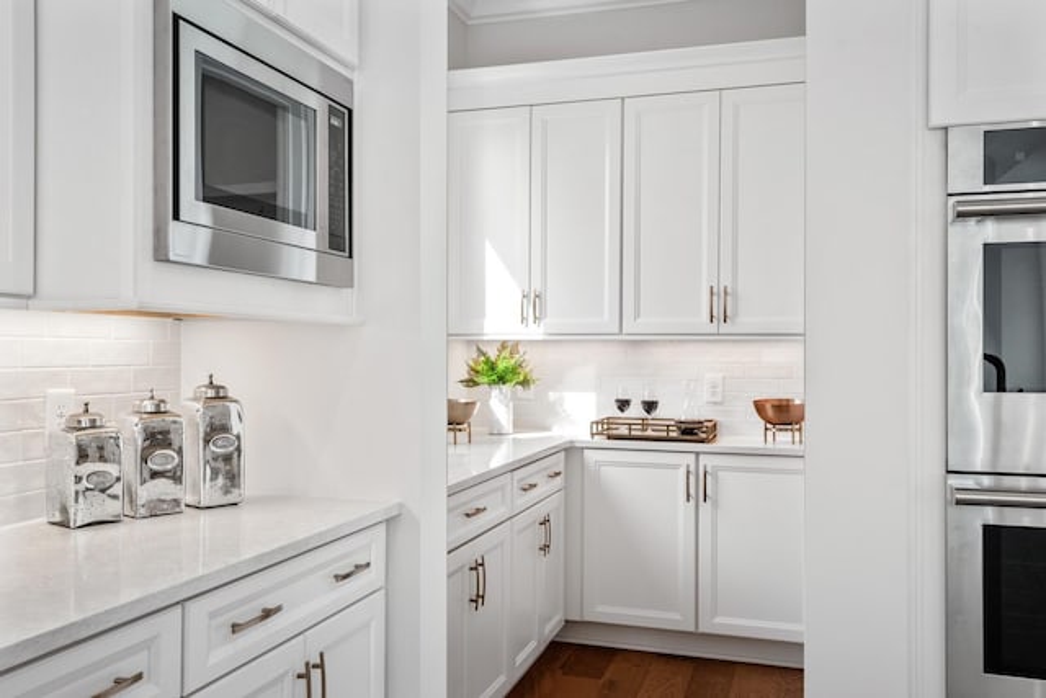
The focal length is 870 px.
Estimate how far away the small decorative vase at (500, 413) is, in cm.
396.5
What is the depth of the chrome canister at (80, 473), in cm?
170.0
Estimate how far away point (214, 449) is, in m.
1.93
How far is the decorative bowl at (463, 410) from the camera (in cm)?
352.0
